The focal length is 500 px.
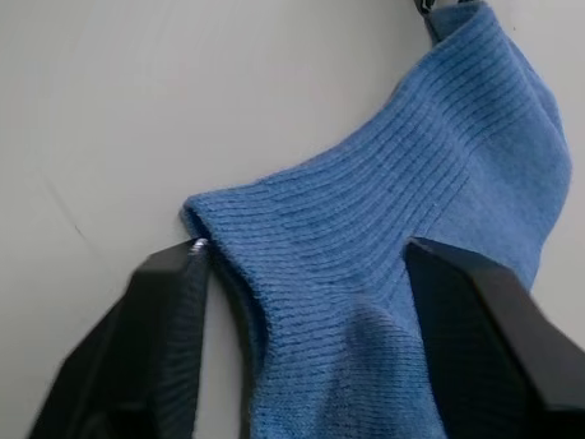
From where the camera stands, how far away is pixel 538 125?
6.84 inches

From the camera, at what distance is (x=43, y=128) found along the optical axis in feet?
0.31

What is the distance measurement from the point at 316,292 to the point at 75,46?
0.07 metres

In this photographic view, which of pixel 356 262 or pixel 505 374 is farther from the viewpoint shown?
pixel 356 262

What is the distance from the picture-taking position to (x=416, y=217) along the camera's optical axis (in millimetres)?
135

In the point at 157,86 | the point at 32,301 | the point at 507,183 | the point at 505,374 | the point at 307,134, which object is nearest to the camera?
the point at 505,374

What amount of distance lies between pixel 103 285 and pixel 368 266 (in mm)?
60

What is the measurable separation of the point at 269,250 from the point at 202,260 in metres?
0.02

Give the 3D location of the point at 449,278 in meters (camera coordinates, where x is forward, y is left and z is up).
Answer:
(0.080, -0.025, -0.009)

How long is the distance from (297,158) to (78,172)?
5.5 centimetres

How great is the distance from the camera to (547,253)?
0.608 feet

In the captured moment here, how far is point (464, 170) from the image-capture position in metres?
0.15

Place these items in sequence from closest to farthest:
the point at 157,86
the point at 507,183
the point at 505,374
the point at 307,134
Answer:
the point at 505,374 < the point at 157,86 < the point at 307,134 < the point at 507,183

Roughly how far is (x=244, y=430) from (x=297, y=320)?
0.89 inches

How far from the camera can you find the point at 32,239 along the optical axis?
0.285 ft

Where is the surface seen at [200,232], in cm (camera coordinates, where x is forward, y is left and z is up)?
(10.3, 1.9, -0.3)

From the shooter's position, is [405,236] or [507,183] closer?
[405,236]

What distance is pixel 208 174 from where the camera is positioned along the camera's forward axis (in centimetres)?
11.0

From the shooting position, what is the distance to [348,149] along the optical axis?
129 millimetres

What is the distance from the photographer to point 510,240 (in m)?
0.16

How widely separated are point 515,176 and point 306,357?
108 millimetres

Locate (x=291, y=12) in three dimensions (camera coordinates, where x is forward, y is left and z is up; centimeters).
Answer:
(14.4, 0.0, 6.1)

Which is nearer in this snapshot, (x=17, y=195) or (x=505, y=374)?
(x=505, y=374)
